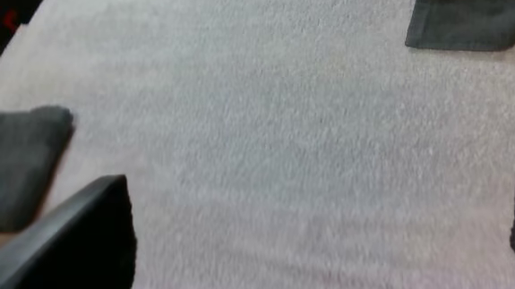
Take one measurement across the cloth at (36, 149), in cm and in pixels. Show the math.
True size ≈ 11.6 cm
Opposite edges: (36, 108), (36, 212)
Apparent size = 212 − 108 = 104 px
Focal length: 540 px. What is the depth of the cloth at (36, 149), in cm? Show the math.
Depth = focal length × true size / apparent size = 540 × 11.6 / 104 = 60.2 cm
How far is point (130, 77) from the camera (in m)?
0.651
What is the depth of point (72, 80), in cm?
69.6
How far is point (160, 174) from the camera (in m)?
0.546
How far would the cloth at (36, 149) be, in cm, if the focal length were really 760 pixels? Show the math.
Depth = focal length × true size / apparent size = 760 × 11.6 / 104 = 84.8 cm
